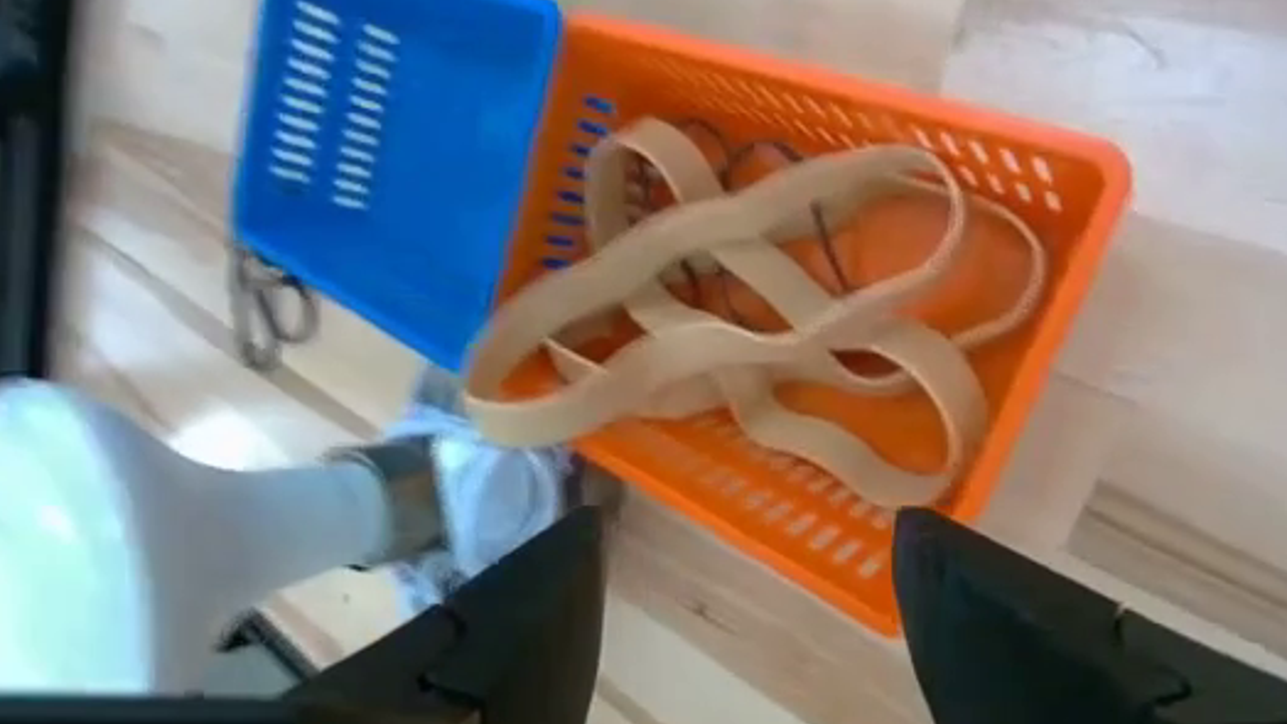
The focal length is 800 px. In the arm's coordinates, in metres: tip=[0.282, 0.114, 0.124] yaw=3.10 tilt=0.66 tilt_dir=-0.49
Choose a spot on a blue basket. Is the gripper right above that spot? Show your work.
Blue basket: pixel (406, 50)
Spot straight below the gripper: (971, 448)
Gap right in the image ≈ -0.236 m
Gap up in the image ≈ 0.143 m
Image right, in the arm's axes = (cos(yaw), sin(yaw)) = (cos(3.10), sin(3.10)) = (-0.999, 0.042)
Image up, in the arm's axes = (-sin(yaw), cos(yaw)) = (-0.042, -0.999)
Move = gap right × image right + gap up × image up = -0.236 × (-0.999, 0.042) + 0.143 × (-0.042, -0.999) = (0.230, -0.153) m
Goal = tip + move = (0.282, 0.114) + (0.230, -0.153) = (0.512, -0.039) m
Distance to move = √(0.230² + (-0.153)²) = 0.276 m
Lined up (within 0.02 m)? 0.276 ≥ 0.02, so no
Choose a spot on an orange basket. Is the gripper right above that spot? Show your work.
Orange basket: pixel (634, 69)
Spot straight below the gripper: (971, 448)
Gap right in the image ≈ -0.094 m
Gap up in the image ≈ 0.103 m
Image right, in the arm's axes = (cos(yaw), sin(yaw)) = (cos(3.10), sin(3.10)) = (-0.999, 0.042)
Image up, in the arm's axes = (-sin(yaw), cos(yaw)) = (-0.042, -0.999)
Move = gap right × image right + gap up × image up = -0.094 × (-0.999, 0.042) + 0.103 × (-0.042, -0.999) = (0.090, -0.107) m
Goal = tip + move = (0.282, 0.114) + (0.090, -0.107) = (0.372, 0.007) m
Distance to move = √(0.090² + (-0.107)²) = 0.140 m
Lined up (within 0.02 m)? 0.140 ≥ 0.02, so no
